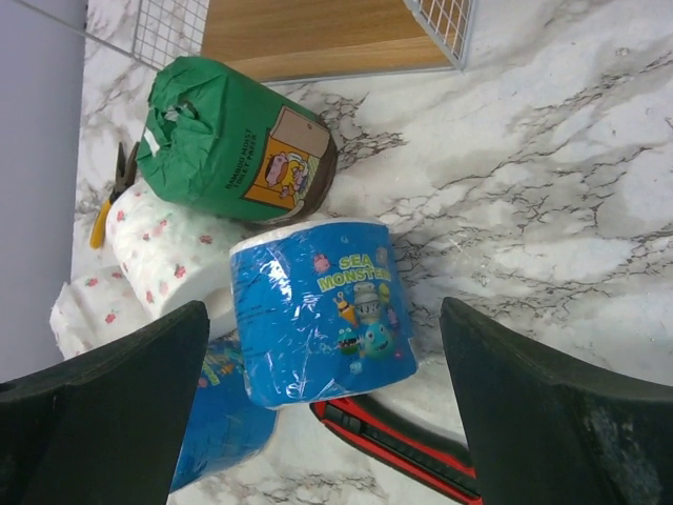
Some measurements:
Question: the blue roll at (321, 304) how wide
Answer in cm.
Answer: About 10.8 centimetres

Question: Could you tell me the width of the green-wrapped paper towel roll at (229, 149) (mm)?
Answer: About 97 millimetres

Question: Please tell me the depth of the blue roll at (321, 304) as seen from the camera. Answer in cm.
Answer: About 23.1 centimetres

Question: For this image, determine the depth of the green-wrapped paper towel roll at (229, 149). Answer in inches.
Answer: About 10.3 inches

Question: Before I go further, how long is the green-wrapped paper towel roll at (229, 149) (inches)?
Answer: About 5.8 inches

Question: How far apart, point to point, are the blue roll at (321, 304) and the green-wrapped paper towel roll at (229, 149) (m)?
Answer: About 0.116 metres

